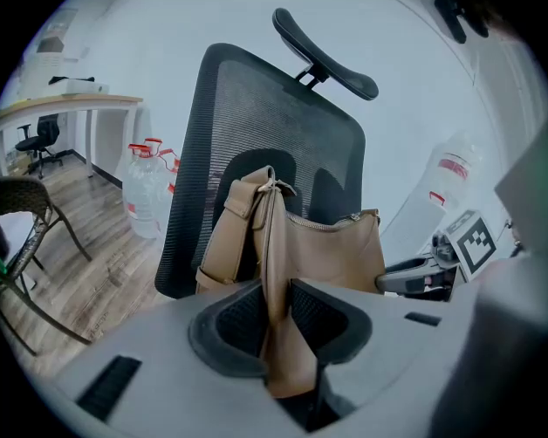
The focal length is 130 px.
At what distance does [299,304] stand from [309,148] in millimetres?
279

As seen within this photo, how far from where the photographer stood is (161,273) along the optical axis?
0.145 meters

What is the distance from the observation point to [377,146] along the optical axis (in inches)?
19.39

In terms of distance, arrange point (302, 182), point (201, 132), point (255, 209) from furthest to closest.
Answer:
1. point (302, 182)
2. point (201, 132)
3. point (255, 209)

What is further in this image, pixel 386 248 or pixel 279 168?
pixel 386 248

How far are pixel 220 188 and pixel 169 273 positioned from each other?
0.457ft

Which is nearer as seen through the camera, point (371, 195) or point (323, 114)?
point (323, 114)

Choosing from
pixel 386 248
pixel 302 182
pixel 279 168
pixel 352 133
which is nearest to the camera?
pixel 279 168

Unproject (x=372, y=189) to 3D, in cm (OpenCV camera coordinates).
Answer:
(52.8, -15.6, 60.2)

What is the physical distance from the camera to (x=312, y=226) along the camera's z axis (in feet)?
0.530

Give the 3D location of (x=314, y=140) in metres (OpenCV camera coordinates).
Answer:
(0.094, -0.183, 0.270)

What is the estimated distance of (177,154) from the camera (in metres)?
0.451

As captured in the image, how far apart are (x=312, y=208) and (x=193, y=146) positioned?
0.775ft

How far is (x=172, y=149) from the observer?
44.4 centimetres

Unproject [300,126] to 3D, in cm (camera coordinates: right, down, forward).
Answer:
(5.9, -20.9, 25.5)

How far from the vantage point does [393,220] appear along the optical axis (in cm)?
68.3

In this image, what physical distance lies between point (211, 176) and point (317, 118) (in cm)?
32.4

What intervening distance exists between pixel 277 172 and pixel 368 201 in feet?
2.181

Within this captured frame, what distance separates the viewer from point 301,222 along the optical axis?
15.4 cm

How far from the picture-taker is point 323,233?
0.558 feet

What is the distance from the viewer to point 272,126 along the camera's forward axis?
217 millimetres

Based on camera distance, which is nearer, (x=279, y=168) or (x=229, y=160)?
(x=229, y=160)

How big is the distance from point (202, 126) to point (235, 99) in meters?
0.099
